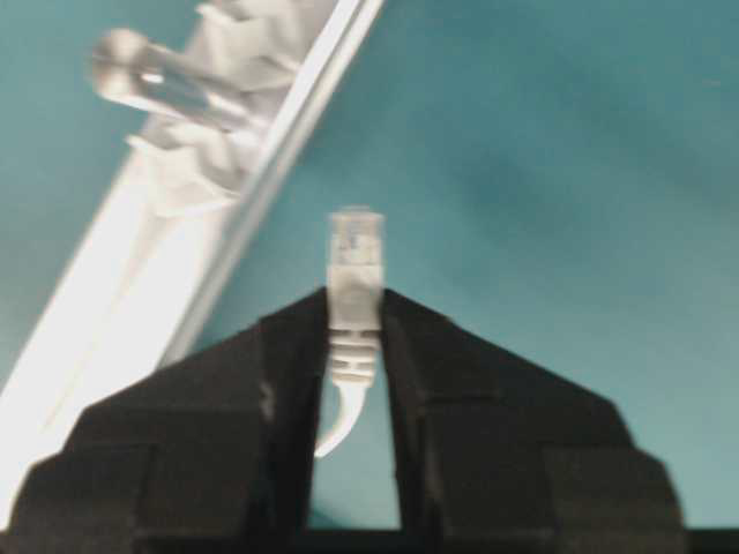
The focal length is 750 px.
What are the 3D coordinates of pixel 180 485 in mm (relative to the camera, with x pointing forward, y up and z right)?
(72, -19, -18)

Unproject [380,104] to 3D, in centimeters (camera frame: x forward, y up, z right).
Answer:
(20.2, 4.9, 0.4)

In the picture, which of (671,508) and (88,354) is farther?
(88,354)

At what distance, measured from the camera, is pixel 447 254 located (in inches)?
8.03

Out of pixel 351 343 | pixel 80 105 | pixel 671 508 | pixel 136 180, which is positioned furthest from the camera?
pixel 80 105

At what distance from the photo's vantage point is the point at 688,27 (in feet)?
0.624

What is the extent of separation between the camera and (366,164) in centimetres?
20.4

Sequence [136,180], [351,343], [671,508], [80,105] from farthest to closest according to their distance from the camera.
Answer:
[80,105]
[136,180]
[351,343]
[671,508]

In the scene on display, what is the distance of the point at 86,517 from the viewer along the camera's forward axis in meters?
0.068

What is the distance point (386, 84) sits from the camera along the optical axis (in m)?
0.201

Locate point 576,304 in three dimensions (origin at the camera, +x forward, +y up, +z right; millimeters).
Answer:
(201, -4, 57)

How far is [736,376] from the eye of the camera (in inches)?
7.77

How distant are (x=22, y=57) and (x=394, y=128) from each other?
0.353 feet

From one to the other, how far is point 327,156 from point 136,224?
0.179ft

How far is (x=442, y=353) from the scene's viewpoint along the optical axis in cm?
10.4

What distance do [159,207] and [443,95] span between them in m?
0.080

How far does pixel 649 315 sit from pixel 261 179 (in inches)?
4.22

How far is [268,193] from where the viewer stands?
0.643 feet

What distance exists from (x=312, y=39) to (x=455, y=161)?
0.167 feet

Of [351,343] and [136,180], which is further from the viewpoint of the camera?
[136,180]

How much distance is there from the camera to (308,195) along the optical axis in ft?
0.679

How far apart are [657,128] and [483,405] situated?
13.5 cm
